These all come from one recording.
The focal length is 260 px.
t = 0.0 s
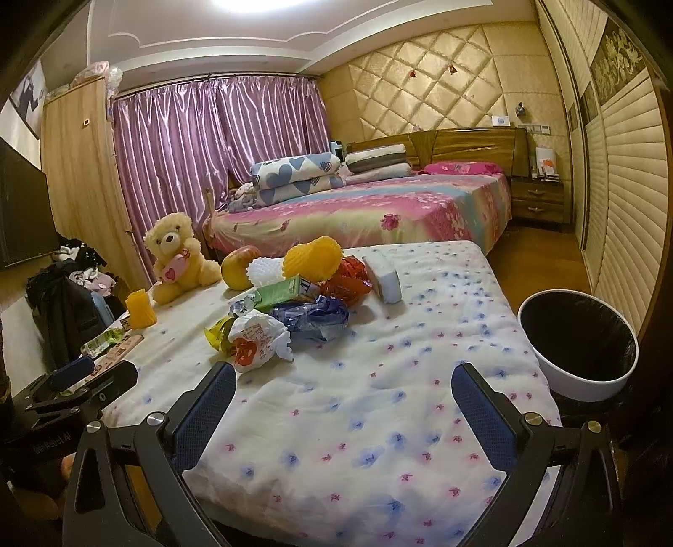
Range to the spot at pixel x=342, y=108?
The spot at pixel x=342, y=108 sits about 2.97 meters away.

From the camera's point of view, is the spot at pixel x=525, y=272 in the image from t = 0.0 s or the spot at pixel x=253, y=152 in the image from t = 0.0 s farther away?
The more distant is the spot at pixel x=253, y=152 in the image from t = 0.0 s.

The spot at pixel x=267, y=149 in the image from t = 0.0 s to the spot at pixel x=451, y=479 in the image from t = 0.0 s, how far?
Roughly 3.27 meters in a straight line.

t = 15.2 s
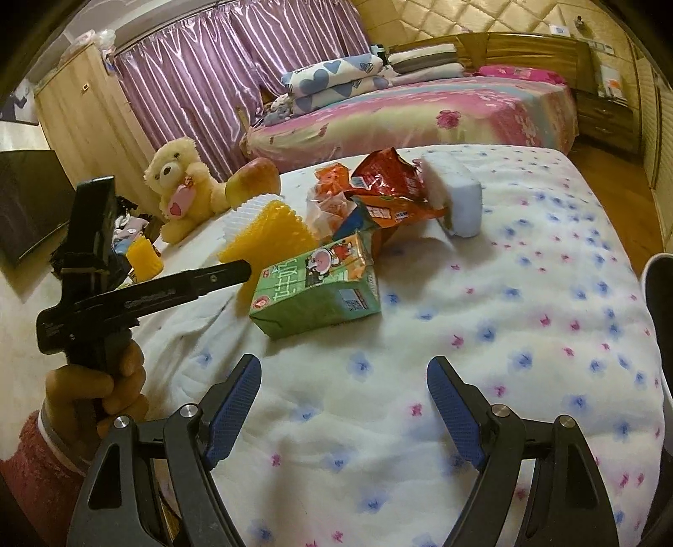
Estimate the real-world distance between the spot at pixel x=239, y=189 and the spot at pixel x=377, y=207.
approx 0.26 meters

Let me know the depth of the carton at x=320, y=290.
Somewhere near 0.16 meters.

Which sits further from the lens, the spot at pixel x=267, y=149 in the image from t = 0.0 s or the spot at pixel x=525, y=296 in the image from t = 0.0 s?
The spot at pixel x=267, y=149 in the image from t = 0.0 s is more distant.

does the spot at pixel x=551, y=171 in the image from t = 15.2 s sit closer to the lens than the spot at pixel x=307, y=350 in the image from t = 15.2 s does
No

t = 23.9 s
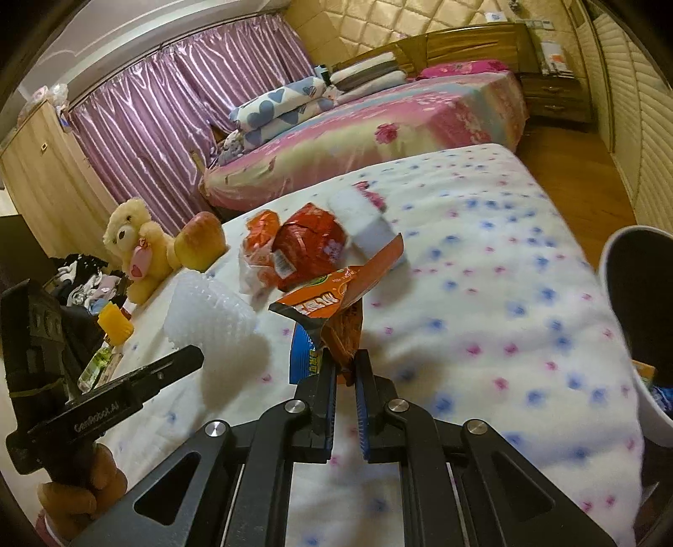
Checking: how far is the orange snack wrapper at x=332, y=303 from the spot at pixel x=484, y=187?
About 0.21 meters, straight-line.

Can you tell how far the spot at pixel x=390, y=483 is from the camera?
Roughly 0.10 meters.

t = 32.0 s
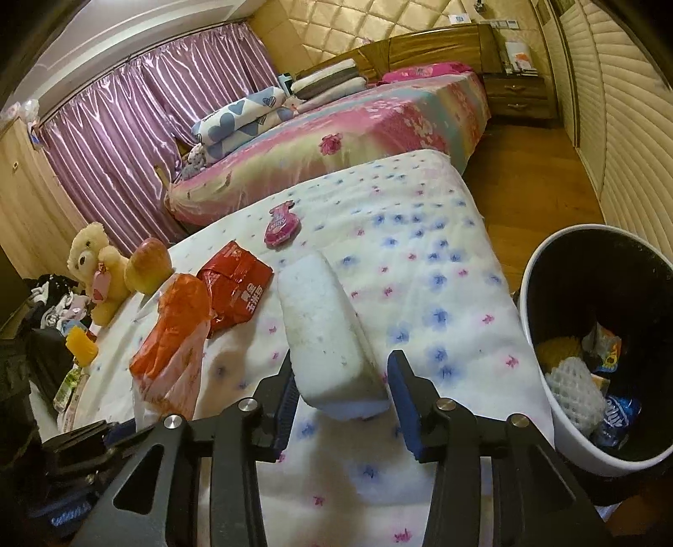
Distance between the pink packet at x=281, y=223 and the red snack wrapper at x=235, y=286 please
About 0.10 meters.

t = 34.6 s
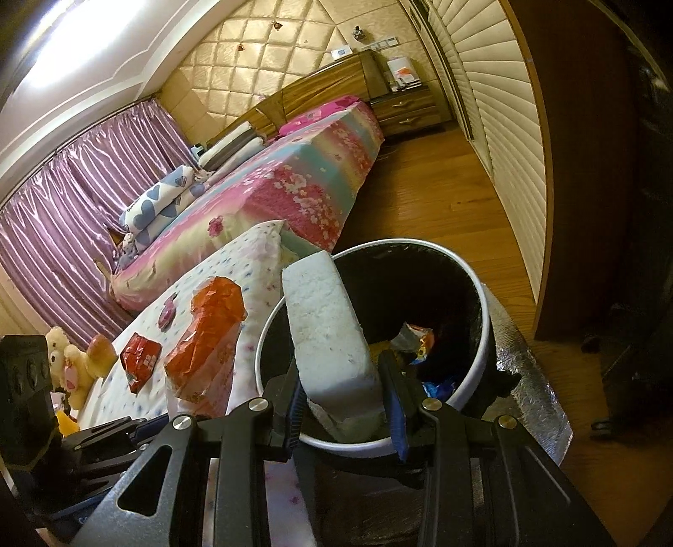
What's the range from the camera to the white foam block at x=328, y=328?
Approximately 0.10 meters.

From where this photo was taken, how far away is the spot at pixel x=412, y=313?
Depth: 0.28 meters.

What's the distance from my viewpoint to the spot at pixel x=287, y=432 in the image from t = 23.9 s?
Around 0.07 meters.

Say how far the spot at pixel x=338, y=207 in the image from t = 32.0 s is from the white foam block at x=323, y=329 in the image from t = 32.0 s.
That's roughly 0.20 meters.

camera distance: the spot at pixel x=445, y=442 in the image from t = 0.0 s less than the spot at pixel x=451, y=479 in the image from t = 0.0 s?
No

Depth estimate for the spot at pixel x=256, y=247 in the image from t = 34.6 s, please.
Depth: 0.37 meters.

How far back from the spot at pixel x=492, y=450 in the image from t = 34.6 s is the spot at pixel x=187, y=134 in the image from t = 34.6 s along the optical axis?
I'd say 2.53 meters.

